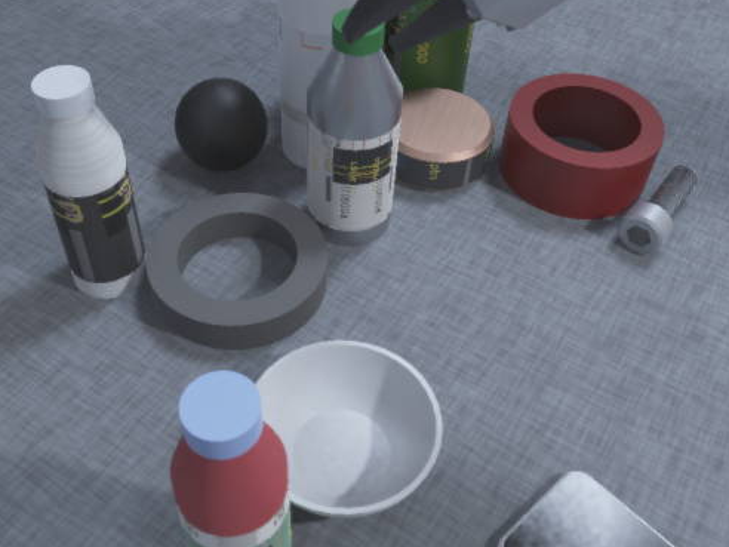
Q: Could you tell me how far apart pixel (471,166) and the bottle located at (88,186) really are?
A: 26.9 cm
Q: Pixel (314,282) nearer to the lens than pixel (76,138)? True or false?
A: false
Q: Identify the one closer to the camera: the bottle located at (88,186) or pixel (471,166).
A: the bottle located at (88,186)
